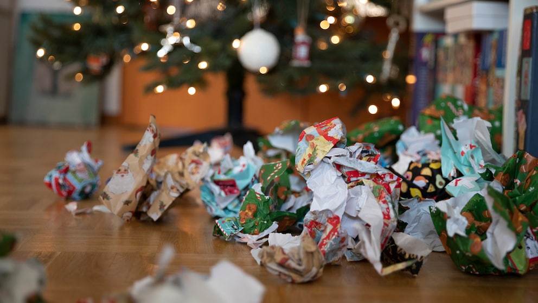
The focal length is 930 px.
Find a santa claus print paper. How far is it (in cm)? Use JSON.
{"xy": [132, 175], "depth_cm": 145.1}
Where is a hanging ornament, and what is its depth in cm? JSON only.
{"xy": [391, 45], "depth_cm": 232.6}
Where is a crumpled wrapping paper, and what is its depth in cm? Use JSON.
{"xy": [347, 196], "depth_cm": 132.9}
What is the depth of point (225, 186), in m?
1.539
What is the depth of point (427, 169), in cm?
150.6
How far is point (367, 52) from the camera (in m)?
2.350
